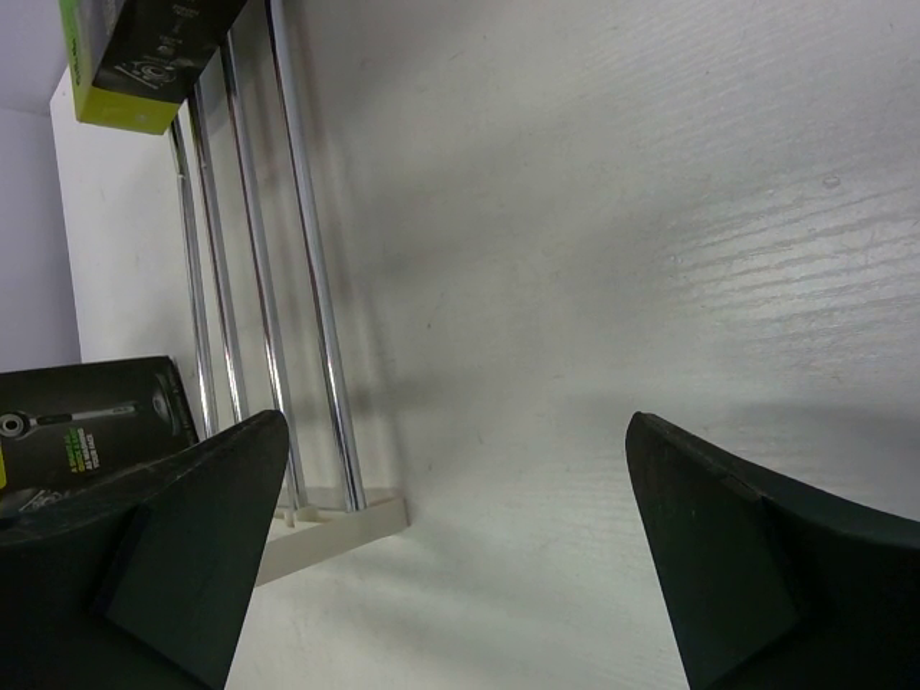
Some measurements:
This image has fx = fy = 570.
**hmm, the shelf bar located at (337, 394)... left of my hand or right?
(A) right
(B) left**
B

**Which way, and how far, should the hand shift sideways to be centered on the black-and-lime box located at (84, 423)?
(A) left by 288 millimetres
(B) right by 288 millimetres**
A

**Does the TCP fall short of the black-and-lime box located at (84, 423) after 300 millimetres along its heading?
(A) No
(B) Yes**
A

